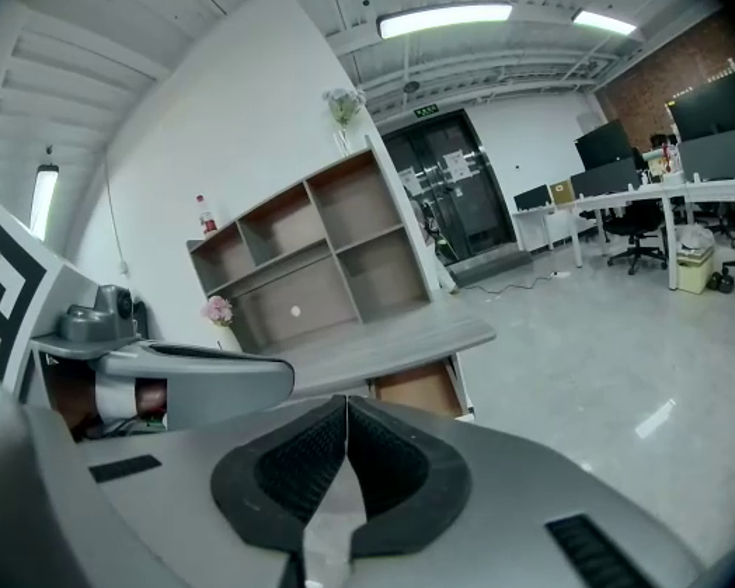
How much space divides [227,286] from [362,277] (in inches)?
23.68

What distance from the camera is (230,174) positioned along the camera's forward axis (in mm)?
795

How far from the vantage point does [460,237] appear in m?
3.40

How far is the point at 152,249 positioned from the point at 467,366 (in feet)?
7.43

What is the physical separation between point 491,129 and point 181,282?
14.948ft

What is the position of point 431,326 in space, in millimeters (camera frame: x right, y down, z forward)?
(162, 81, 527)

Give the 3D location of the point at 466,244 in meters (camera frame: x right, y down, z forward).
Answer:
(1.679, -0.825, 3.414)

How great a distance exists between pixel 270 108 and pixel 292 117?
0.456 feet

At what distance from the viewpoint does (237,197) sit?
816 millimetres

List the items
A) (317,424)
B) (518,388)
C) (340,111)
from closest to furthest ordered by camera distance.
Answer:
1. (317,424)
2. (340,111)
3. (518,388)

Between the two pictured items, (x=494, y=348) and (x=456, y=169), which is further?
(x=456, y=169)

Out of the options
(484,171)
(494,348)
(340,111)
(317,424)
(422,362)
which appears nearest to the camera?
(317,424)

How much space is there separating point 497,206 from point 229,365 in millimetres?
4091

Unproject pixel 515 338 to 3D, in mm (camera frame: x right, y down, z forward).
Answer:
(1137, 337, 1454)

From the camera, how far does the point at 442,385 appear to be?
18.89 inches

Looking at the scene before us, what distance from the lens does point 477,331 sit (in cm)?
41.5

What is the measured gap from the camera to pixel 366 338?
1.980 feet

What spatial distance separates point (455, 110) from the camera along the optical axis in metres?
2.81

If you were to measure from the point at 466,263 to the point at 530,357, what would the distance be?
2.49m

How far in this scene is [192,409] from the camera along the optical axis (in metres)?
0.07

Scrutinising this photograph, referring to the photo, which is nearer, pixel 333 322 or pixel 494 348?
pixel 333 322

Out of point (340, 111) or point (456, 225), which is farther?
point (456, 225)

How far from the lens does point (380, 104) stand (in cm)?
242.5
